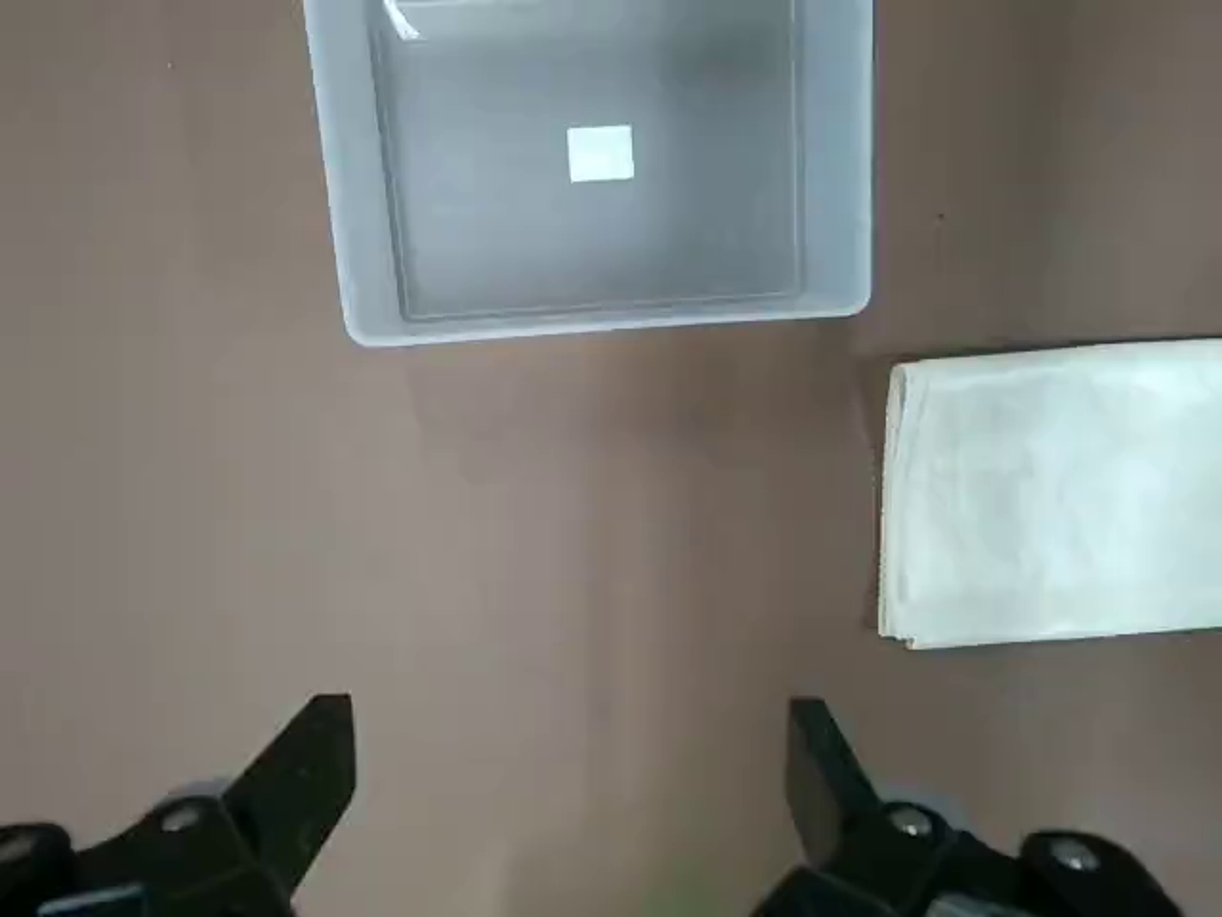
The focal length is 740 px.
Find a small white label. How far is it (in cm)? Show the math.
Position in the image: (602, 151)
Endpoints: (567, 155), (632, 152)
Span in pixels = sqrt((632 - 567)^2 + (155 - 152)^2) = 65 px
True span: about 4.7 cm
Depth = focal length * true span / span in pixels = 740 * 4.7 / 65 = 53.5 cm
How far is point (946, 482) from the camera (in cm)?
58.1
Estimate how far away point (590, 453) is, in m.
0.57
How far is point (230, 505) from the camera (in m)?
0.56
